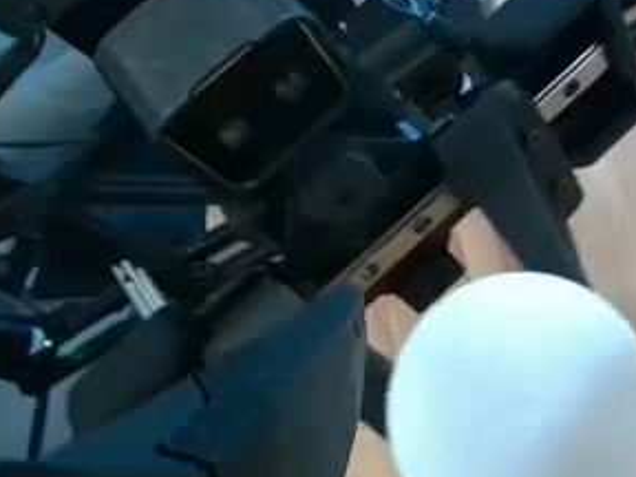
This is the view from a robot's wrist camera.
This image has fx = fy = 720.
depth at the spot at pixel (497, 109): 7 inches.
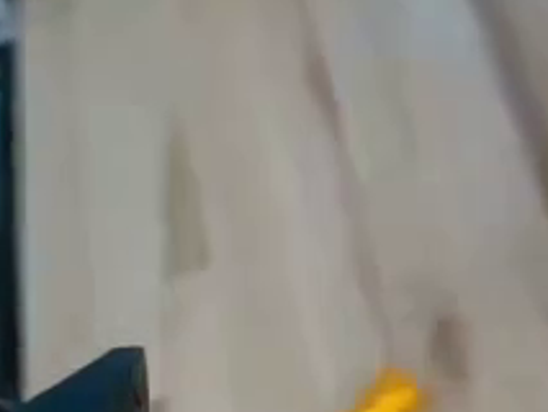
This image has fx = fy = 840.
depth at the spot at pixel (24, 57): 24 inches.
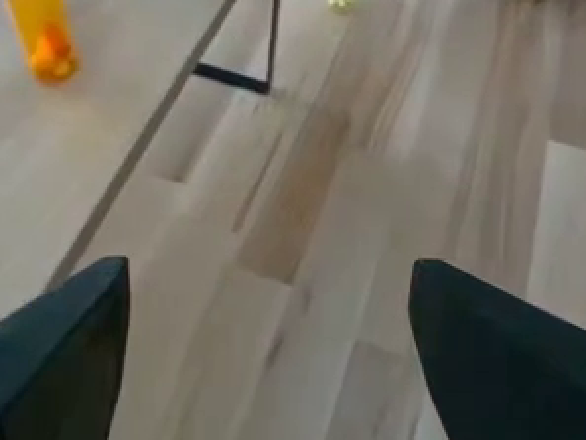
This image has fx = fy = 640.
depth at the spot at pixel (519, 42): 21 inches.
